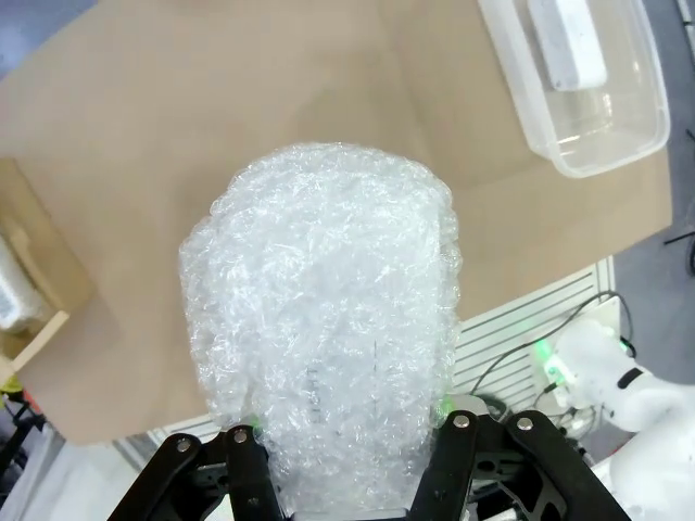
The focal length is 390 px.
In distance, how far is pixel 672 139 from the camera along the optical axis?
1.413 m

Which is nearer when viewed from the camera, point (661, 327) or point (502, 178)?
point (502, 178)

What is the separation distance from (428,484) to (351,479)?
0.039m

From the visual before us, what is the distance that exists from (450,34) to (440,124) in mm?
117

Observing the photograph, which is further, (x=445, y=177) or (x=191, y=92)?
(x=445, y=177)

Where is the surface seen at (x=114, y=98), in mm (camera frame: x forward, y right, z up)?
(395, -290, 208)

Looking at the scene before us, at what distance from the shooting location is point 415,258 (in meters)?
0.115

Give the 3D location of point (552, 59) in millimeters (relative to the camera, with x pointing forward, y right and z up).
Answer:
(410, 258, 266)

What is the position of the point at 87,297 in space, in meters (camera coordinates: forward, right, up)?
(0.450, -0.354, -0.042)

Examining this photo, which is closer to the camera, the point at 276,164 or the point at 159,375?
the point at 276,164

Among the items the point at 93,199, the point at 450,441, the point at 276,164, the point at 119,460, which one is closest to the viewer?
the point at 450,441

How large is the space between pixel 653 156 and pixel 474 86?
1.130ft

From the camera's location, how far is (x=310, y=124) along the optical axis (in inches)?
17.17

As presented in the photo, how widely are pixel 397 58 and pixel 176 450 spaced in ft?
1.479

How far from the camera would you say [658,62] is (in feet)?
1.111

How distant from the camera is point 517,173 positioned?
18.89 inches

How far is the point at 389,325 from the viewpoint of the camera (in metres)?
0.113

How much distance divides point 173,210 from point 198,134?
0.325ft

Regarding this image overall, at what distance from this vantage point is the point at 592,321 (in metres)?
0.718

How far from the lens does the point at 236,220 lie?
0.121 meters

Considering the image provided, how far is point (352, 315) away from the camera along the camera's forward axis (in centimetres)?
11.3

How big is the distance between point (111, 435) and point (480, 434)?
699mm

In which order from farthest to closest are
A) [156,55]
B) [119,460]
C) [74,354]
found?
[119,460] > [74,354] > [156,55]
